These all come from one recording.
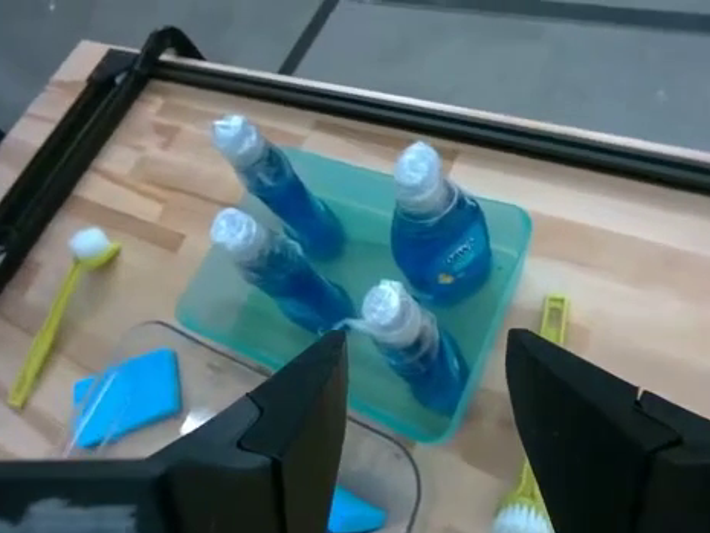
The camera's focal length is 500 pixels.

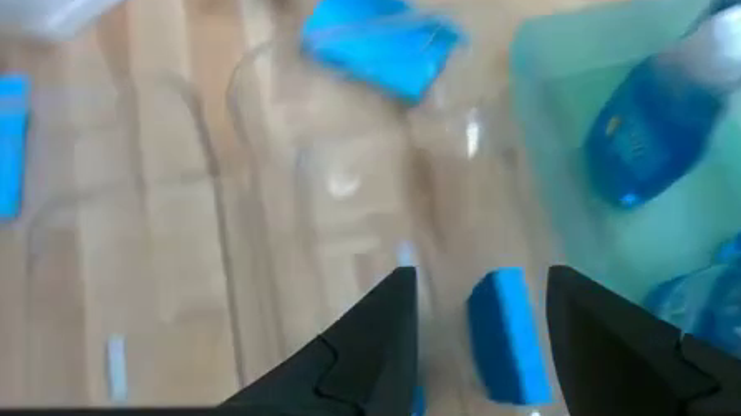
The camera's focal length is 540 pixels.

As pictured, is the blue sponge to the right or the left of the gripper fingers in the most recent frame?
Right
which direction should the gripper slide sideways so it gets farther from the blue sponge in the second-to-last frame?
Right
